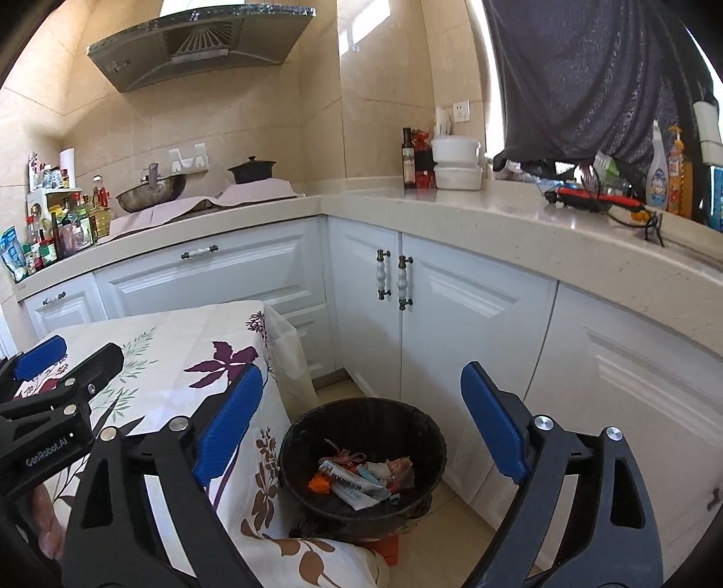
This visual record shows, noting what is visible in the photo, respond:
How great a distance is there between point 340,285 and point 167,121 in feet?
3.778

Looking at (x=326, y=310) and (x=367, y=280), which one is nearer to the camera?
(x=367, y=280)

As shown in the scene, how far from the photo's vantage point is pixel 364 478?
1.446 ft

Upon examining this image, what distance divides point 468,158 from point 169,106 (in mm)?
1346

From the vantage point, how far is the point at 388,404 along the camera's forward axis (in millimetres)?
502

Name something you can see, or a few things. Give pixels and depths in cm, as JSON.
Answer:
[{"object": "black bin", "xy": [425, 434], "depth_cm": 44.0}]

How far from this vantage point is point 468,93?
0.826 metres

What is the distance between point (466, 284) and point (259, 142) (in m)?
1.215

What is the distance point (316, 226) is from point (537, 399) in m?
0.774

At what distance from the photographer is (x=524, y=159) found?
68.4 cm

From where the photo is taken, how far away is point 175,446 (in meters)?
0.062

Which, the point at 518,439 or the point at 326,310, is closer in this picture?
the point at 518,439

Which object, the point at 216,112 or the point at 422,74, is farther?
the point at 216,112

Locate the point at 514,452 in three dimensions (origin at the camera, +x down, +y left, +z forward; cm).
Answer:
(5.1, -4.8, 6.8)

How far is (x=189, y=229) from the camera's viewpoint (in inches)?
26.40

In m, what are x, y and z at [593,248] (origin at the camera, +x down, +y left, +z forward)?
(-0.043, -0.235, 0.209)

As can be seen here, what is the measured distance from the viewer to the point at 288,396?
2.059 ft

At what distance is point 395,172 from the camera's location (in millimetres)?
1017
